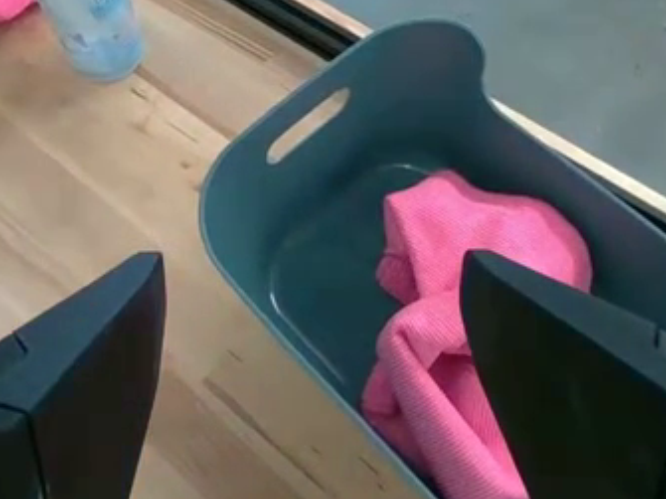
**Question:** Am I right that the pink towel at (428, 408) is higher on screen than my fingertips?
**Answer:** No.

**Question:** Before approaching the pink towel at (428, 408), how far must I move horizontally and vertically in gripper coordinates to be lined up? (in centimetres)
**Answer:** Move the gripper 7.0 cm right and 16.2 cm down.

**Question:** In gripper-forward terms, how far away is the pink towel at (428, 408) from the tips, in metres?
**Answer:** Still 0.155 m.

